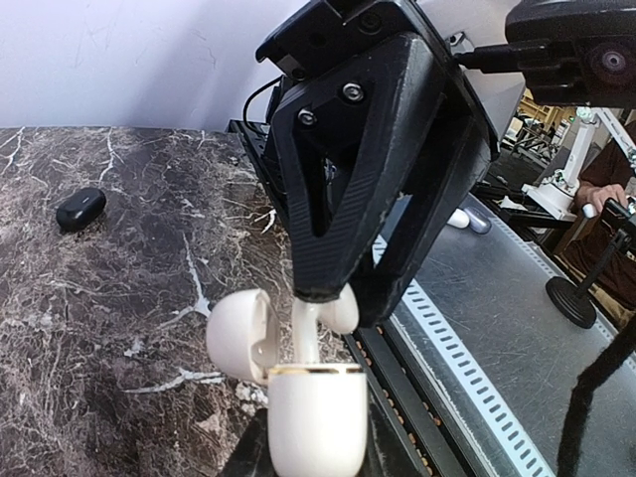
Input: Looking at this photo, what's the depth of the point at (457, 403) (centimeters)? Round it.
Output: 25
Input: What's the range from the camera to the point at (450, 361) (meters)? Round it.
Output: 0.29
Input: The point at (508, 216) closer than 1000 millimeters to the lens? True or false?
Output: true
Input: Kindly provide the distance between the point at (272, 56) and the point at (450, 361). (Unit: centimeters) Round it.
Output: 29
